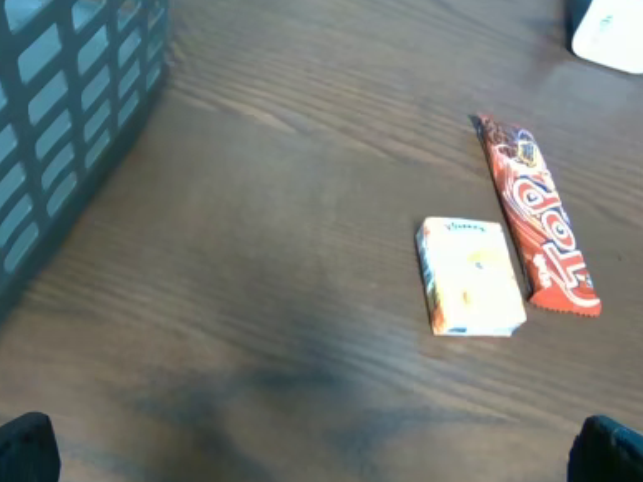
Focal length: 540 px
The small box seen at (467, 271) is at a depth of 32.6 centimetres.
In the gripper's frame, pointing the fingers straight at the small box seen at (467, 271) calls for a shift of 9.4 centimetres right and 8.0 centimetres down.
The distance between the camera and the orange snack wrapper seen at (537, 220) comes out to 37.5 centimetres.
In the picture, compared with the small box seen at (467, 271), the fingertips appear lower.
